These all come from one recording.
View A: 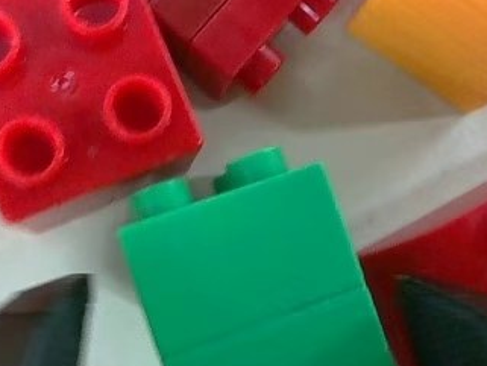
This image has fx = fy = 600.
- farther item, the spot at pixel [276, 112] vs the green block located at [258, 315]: the spot at pixel [276, 112]
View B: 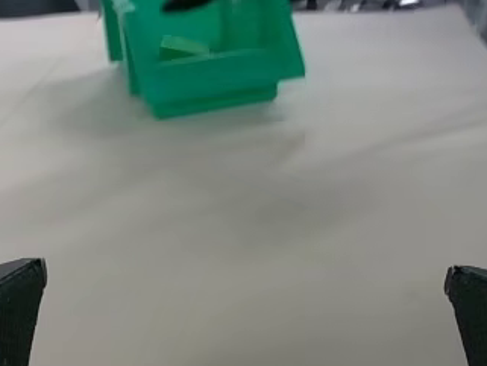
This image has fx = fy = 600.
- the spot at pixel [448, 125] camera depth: 44 centimeters
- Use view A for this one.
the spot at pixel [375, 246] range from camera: 11 centimeters
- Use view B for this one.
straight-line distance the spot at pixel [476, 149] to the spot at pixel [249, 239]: 18 centimeters
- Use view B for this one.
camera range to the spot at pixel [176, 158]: 40 centimeters
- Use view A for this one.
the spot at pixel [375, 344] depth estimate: 9 centimeters
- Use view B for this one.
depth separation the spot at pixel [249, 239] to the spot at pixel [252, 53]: 14 centimeters
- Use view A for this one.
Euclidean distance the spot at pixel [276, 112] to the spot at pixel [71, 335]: 6 centimeters
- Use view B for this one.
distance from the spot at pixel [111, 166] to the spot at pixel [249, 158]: 9 centimeters
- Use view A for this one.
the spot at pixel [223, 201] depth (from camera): 9 centimeters
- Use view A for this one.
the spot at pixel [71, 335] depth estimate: 9 centimeters
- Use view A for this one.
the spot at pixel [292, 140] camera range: 12 centimeters
